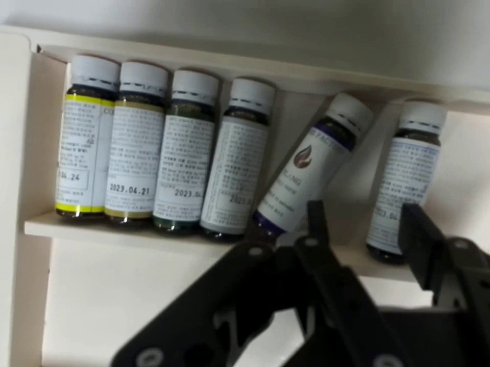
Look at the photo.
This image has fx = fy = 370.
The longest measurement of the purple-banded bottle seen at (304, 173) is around 7.8 cm.
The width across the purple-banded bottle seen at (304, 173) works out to 2.3 cm.
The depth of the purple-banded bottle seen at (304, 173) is 17.8 cm.
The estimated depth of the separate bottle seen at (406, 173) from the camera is 17.7 cm.
